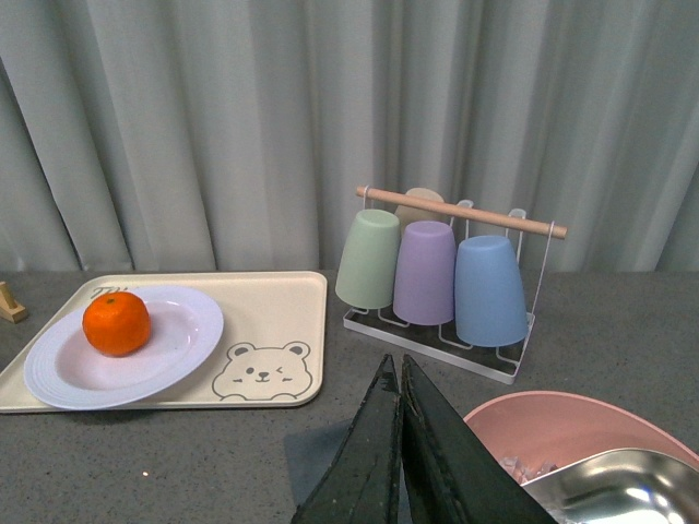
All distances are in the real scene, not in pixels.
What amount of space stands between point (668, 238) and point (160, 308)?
822 mm

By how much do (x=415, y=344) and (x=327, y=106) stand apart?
1.186 feet

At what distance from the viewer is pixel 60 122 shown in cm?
60.0

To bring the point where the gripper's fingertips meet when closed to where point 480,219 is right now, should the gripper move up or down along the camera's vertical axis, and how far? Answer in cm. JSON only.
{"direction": "up", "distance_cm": 7.8}

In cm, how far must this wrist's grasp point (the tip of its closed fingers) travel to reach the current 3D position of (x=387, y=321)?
49.9

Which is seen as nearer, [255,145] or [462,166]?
[255,145]

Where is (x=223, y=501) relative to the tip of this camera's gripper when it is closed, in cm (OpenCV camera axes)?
(-12.2, 18.8, 28.6)

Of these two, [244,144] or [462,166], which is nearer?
[244,144]

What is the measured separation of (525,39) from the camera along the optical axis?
0.577 m

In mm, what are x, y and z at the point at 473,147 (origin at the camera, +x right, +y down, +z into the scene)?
(193, -188, 681)

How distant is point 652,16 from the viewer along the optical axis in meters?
0.555

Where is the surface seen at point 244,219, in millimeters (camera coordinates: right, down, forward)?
(-170, -76, 697)

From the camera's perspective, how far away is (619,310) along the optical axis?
0.636 metres

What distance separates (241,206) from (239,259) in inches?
3.93

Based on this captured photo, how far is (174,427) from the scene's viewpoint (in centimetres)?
45.9

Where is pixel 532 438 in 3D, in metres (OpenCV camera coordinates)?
(0.158, 0.148, 0.375)

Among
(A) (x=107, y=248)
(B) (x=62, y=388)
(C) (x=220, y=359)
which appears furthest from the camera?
(A) (x=107, y=248)

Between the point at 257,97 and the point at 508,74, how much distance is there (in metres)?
0.351

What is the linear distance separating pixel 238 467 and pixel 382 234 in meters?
0.290

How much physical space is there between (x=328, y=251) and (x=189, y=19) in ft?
1.279

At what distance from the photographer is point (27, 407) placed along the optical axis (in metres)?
0.471

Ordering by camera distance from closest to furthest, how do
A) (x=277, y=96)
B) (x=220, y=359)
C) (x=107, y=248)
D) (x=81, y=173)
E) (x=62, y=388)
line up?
(x=62, y=388) → (x=220, y=359) → (x=277, y=96) → (x=81, y=173) → (x=107, y=248)

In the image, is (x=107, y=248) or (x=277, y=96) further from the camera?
(x=107, y=248)

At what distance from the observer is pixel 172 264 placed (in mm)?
736

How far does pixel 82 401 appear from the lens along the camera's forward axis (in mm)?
442

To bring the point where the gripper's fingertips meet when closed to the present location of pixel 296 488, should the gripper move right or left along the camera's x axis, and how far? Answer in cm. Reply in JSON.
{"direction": "left", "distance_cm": 5.7}

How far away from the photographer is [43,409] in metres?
0.472
